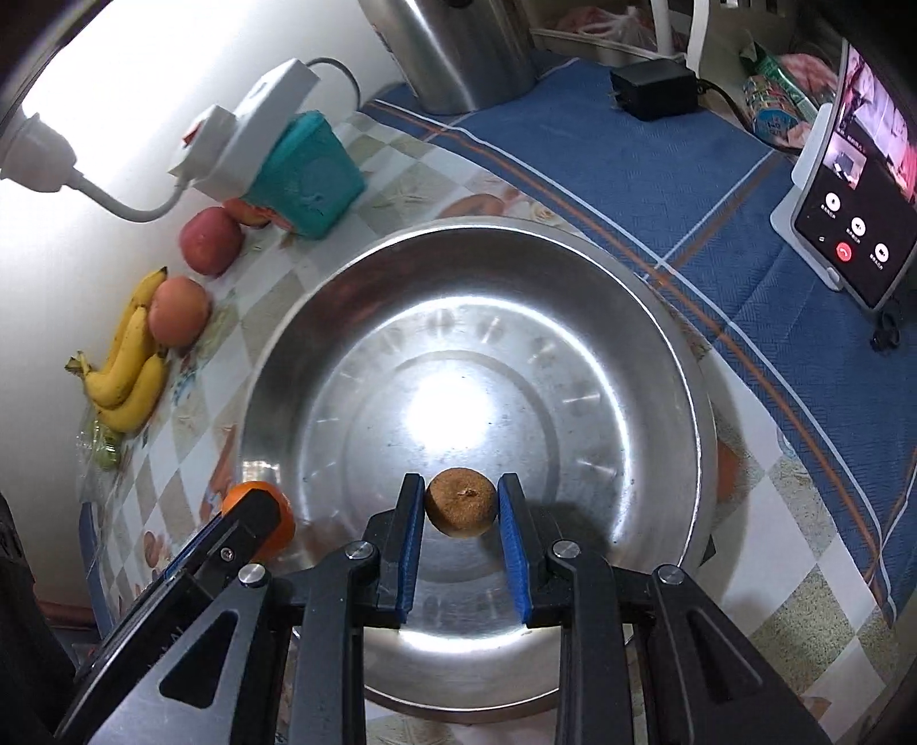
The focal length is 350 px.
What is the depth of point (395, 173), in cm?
23.7
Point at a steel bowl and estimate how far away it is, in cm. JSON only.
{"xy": [498, 345], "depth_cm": 16.7}
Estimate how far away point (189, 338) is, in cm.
26.7
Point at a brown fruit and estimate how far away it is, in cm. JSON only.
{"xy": [459, 500], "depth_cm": 11.3}
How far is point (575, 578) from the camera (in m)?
0.066
